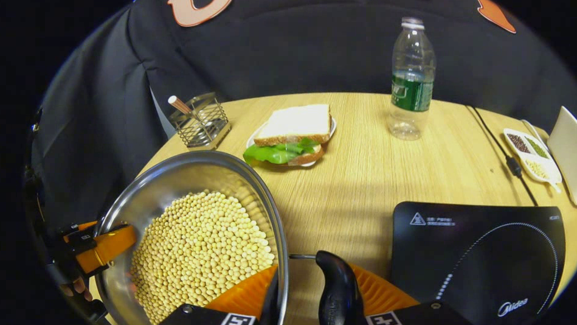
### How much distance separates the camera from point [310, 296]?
The camera is 15.1 centimeters from point [310, 296].

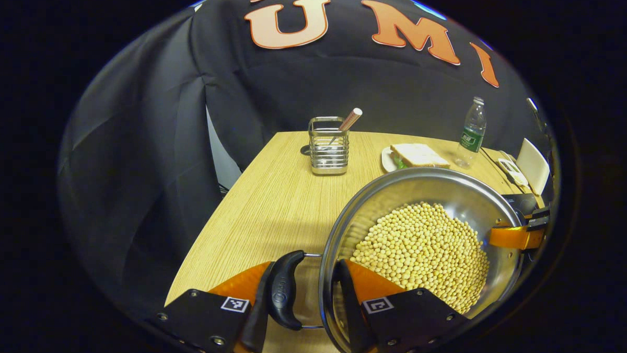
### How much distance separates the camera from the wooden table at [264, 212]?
The camera is 23.6 centimeters from the wooden table at [264, 212].

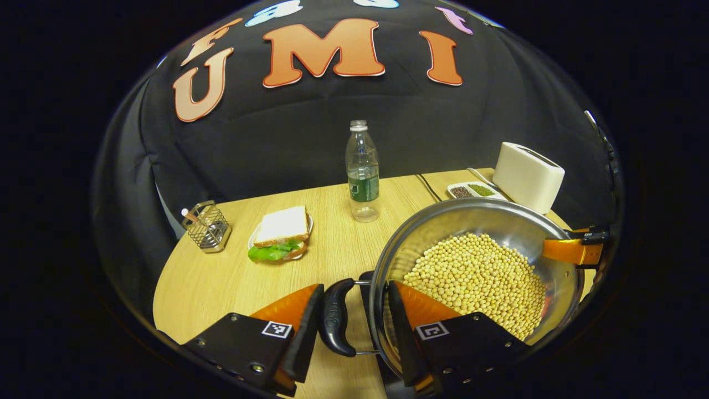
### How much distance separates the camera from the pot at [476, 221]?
The camera is 19.6 centimeters from the pot at [476, 221].

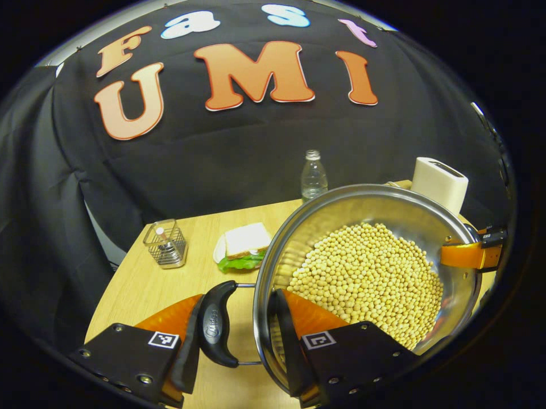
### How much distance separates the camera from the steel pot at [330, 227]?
The camera is 20.6 centimeters from the steel pot at [330, 227].

